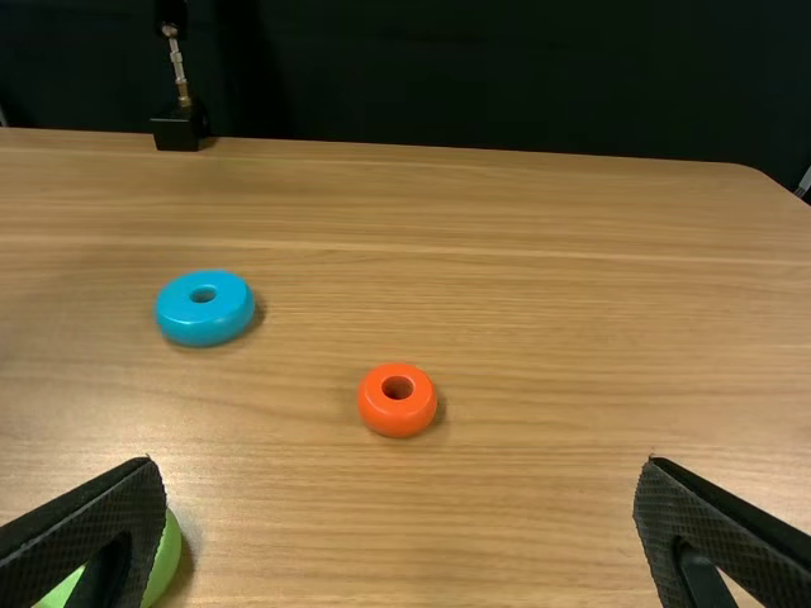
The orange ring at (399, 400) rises 2 cm from the table.
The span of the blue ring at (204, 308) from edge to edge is 6 cm.
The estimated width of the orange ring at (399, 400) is 4 cm.
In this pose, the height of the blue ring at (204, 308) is 2 cm.
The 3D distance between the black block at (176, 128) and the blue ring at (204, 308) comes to 32 cm.
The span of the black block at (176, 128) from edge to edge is 6 cm.
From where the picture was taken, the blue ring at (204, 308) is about 31 cm away.
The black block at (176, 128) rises 3 cm from the table.
